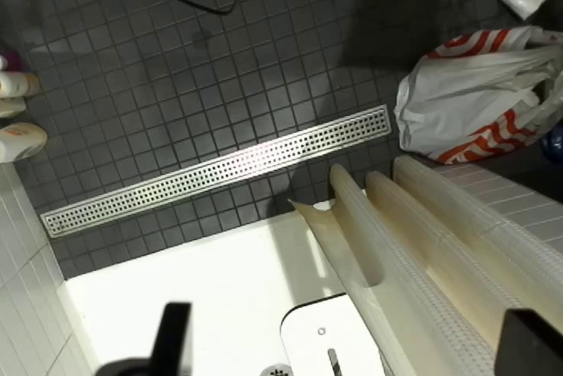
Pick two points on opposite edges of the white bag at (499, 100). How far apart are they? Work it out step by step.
True span ≈ 30.8 cm
Edges: (481, 31), (512, 150)
Span in pixels = √((512 − 481)² + (150 − 31)²) = 123 px
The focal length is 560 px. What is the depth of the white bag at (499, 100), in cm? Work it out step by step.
Depth = focal length × true span ÷ span in pixels = 560 × 30.8 ÷ 123 = 140.2 cm
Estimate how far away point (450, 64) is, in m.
1.334
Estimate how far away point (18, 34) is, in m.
1.484
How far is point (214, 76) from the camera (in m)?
1.515
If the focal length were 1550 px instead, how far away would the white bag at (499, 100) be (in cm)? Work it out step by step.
Depth = focal length × true span ÷ span in pixels = 1550 × 30.8 ÷ 123 = 388.1 cm
